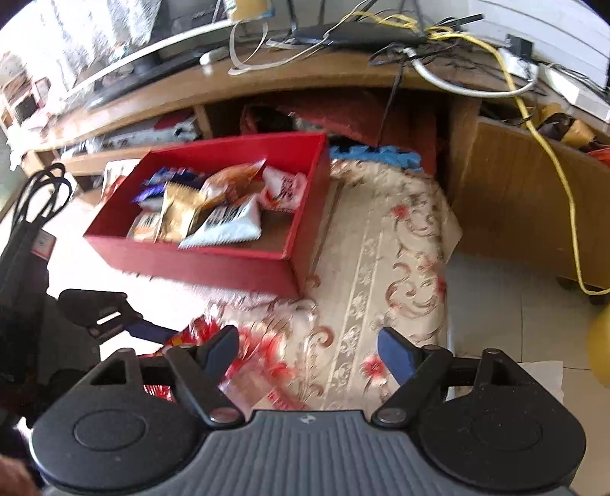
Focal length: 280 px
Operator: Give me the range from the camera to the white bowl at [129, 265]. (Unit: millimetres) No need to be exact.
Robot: no white bowl in view
Operator: Where in the image can you see any cloth?
Robot: [381, 260]
Operator: Work out how far the surface at [253, 167] is from the camera's viewpoint. (Unit: millimetres) No need to be exact.
Robot: 348 millimeters
Operator: The surface at [518, 229] to the surface at [313, 102], how far, in millimetres? No need to be exact.
Robot: 374 millimeters
Operator: Can you see the wooden desk? Reply YES or NO.
Robot: YES
